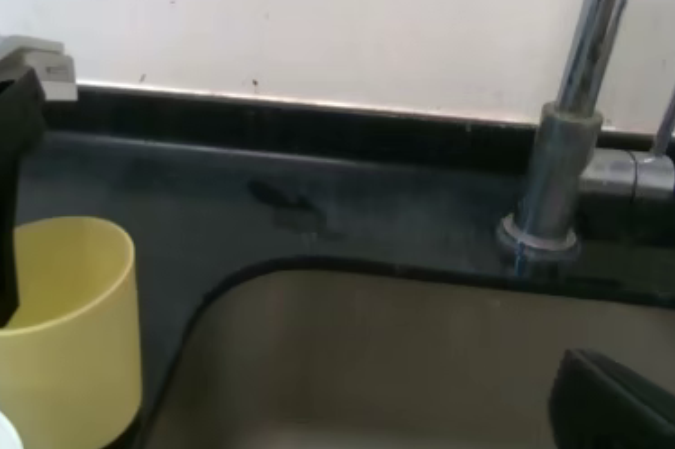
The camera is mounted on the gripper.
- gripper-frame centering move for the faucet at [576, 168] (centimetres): 19.2 to the right and 10.6 down
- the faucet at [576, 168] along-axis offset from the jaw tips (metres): 0.261
